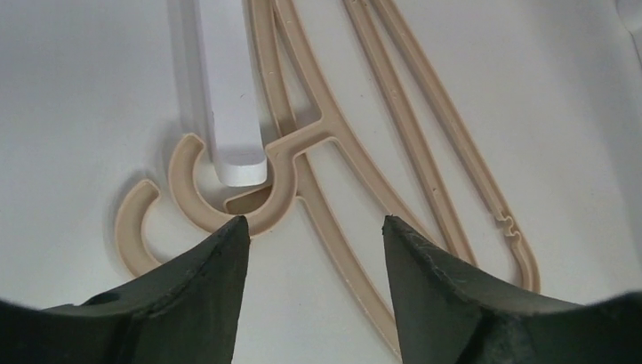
Query: I want to know how far the point at (270,261) is from the camera. (Unit: mm) Answer in a sentence.
Result: The estimated depth of the point at (270,261) from the camera is 247 mm.
Query: Along the viewing direction, how far away is the point at (22,92)? (Unit: mm) Answer in a sentence.
Result: The range from the camera to the point at (22,92) is 213 mm.
Query: Looking at this photo, is the point at (337,327) or the point at (162,299) farther from where the picture was taken? Answer in a sentence.
Result: Checking the point at (337,327) against the point at (162,299), the farther from the camera turns out to be the point at (337,327).
Query: How far off is the point at (477,201) from whoever took this picture? (Unit: mm) Answer in a sentence.
Result: The camera is separated from the point at (477,201) by 322 mm.
